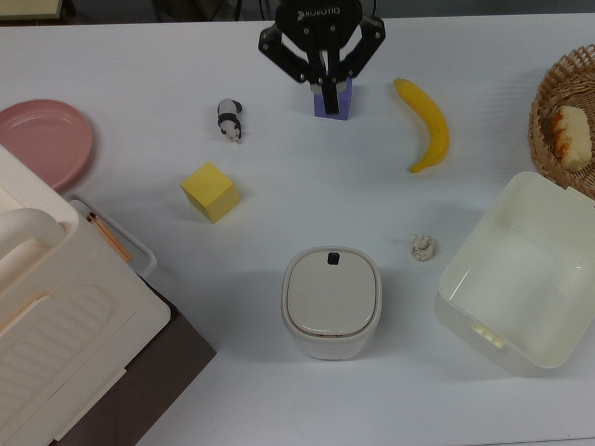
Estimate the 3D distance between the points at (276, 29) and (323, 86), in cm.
7.5
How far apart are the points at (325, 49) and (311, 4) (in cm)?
6.5
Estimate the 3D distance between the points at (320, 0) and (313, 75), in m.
0.094
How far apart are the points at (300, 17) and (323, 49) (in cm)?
4.0
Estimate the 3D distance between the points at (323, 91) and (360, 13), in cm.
9.2
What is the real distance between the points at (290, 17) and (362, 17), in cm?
6.9
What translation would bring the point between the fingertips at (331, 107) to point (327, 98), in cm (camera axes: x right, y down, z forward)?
-0.3, -0.5, -2.1
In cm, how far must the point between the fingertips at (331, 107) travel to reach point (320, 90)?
3.0
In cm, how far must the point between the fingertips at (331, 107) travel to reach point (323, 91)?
3.1
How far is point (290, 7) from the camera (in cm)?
49.4
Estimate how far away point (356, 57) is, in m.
0.553
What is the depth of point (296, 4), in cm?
48.9
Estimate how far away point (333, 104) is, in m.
0.594
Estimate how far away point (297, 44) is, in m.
0.541
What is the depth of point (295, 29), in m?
0.529
